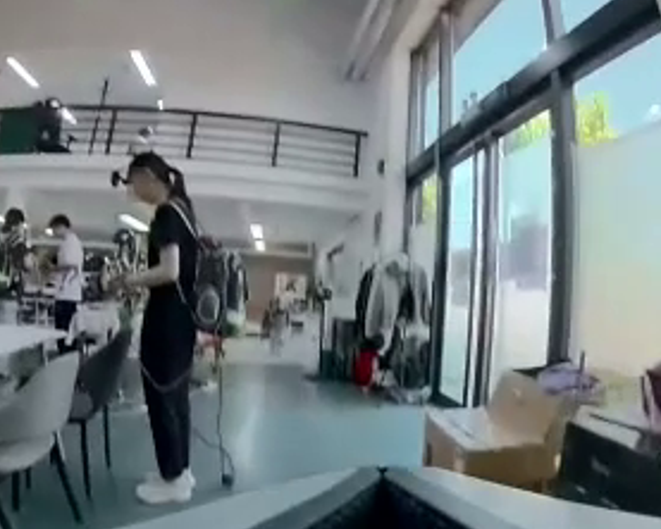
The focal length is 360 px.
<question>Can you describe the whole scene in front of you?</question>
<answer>I see a bright, high-ceilinged indoor space with a railed upper level and tall windows along the right side. Someone in dark clothes and white shoes stands near some chairs on the left, with other people further back. Clothes hang by the windows, and a cardboard box sits on the right.</answer>
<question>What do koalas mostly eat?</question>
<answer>Koalas mostly eat eucalyptus leaves.</answer>
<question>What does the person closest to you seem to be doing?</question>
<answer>They seem to be standing and doing something with their hands while wearing a device on their head.</answer>
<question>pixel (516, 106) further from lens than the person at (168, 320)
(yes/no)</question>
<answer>yes</answer>
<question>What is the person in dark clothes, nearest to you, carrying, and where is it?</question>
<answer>A backpack is on the person's back.</answer>
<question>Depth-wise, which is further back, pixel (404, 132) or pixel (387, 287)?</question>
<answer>pixel (404, 132)</answer>
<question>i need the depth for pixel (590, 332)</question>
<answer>163cm</answer>
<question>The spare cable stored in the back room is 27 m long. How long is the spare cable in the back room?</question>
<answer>27 m</answer>
